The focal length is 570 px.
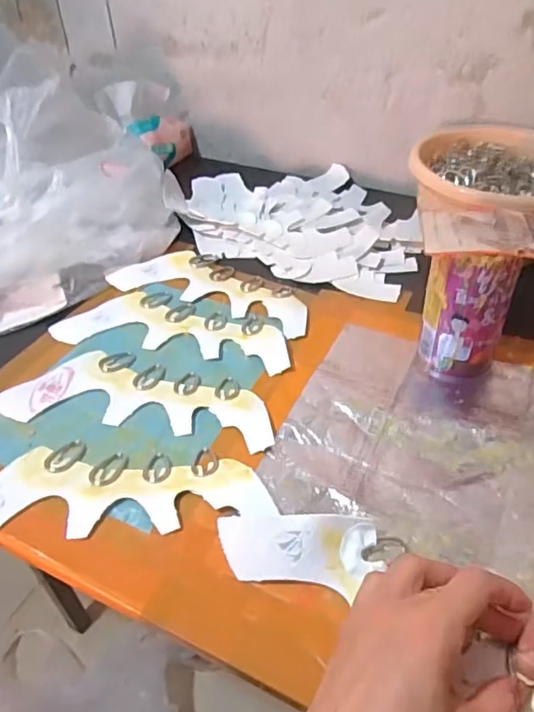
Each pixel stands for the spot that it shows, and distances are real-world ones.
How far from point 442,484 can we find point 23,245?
0.442 meters

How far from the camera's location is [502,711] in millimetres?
272

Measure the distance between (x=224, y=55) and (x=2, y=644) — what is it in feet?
3.439

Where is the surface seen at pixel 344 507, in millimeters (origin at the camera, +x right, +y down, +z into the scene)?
(52, 103, 387)

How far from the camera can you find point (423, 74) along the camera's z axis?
0.647 metres

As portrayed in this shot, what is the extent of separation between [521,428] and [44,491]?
1.147 ft

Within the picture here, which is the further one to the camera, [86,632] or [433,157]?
[86,632]

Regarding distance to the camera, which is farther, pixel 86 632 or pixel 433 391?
pixel 86 632

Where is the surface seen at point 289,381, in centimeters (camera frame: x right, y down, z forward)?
(1.9, 2.2, 47.6)

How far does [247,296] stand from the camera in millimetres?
569

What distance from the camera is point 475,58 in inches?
23.91

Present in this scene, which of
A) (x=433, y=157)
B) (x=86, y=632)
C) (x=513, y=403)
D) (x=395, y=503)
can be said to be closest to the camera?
(x=395, y=503)

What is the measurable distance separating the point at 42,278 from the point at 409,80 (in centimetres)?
46.5

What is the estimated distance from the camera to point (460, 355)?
45.9 centimetres

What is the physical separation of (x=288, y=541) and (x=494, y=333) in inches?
9.39

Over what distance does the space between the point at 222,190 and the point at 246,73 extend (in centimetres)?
16.3

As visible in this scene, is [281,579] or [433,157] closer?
[281,579]

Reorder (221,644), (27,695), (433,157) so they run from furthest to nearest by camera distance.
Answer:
(27,695) > (433,157) > (221,644)

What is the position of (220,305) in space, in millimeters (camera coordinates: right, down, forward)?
(-46, -50, 561)

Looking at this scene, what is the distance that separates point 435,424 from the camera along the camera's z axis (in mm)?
437

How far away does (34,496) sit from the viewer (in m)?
0.399

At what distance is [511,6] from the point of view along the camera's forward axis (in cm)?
56.4

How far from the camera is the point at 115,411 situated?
1.510 feet
